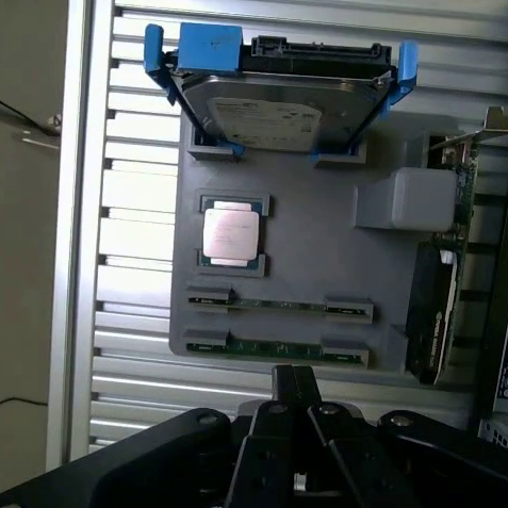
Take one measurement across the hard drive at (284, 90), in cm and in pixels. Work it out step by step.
Actual span ≈ 11.4 cm
Opposite edges: (153, 79), (399, 100)
Span in the image = sqrt((399 - 153)^2 + (100 - 79)^2) = 247 px
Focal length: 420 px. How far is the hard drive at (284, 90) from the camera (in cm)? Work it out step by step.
Distance = focal length * actual span / span in the image = 420 * 11.4 / 247 = 19.4 cm
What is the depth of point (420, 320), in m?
0.286
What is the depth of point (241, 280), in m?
0.339
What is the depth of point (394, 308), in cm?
33.7
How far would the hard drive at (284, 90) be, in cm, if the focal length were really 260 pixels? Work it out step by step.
Distance = focal length * actual span / span in the image = 260 * 11.4 / 247 = 12.0 cm
